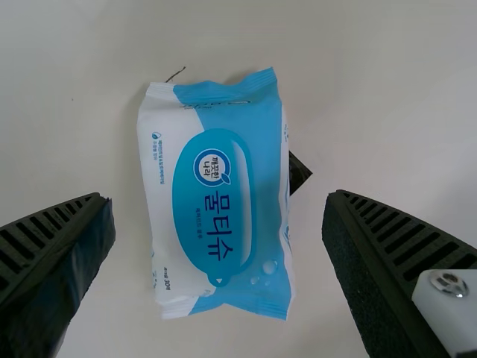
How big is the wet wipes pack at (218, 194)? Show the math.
Real size ≈ 13.0 cm
Edge pixels: (207, 82), (230, 304)
Apparent size = sqrt((230 - 207)^2 + (304 - 82)^2) = 223 px
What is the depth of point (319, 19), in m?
0.184
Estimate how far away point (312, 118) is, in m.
0.192
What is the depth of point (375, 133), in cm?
19.1
